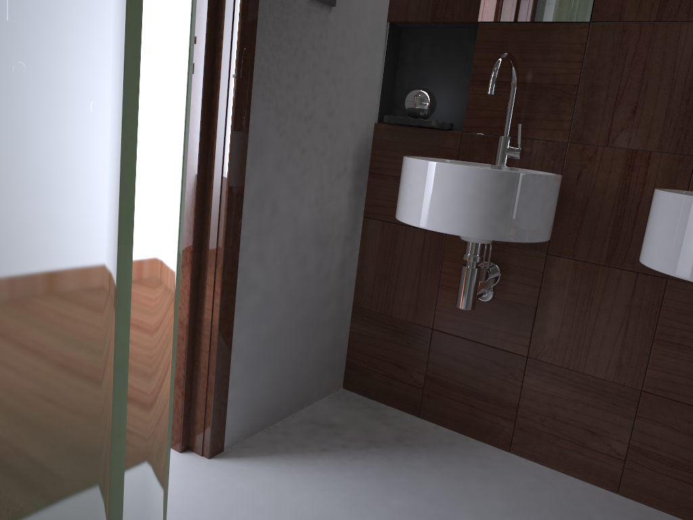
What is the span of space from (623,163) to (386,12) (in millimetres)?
871

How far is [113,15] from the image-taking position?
1.08ft

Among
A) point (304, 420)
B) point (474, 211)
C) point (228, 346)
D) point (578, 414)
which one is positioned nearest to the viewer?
point (474, 211)

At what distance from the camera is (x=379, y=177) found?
79.1 inches

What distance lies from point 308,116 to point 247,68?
28cm

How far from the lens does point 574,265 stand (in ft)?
5.56

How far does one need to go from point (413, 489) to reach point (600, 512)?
50cm

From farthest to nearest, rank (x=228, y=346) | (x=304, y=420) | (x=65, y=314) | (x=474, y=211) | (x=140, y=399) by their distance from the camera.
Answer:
1. (x=304, y=420)
2. (x=228, y=346)
3. (x=474, y=211)
4. (x=140, y=399)
5. (x=65, y=314)

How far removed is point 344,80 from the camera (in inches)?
71.1

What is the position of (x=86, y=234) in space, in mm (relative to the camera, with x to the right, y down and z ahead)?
(-149, -15, 345)

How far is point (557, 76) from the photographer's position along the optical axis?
1.66 m

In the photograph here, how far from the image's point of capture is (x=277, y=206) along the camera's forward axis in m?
1.67

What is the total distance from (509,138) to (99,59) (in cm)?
151

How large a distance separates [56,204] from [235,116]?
1.18 metres

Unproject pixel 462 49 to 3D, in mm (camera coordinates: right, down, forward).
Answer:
(372, -673, 1922)

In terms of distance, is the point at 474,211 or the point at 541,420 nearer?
the point at 474,211

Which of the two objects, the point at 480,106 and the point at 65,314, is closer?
the point at 65,314

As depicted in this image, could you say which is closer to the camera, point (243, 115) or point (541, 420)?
point (243, 115)

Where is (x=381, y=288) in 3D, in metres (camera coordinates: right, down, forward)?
(0.12, 0.10, 2.05)

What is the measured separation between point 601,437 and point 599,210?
64 centimetres

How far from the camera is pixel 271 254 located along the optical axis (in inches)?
66.3

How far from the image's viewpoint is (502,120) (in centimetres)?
176

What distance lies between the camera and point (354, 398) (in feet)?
6.97
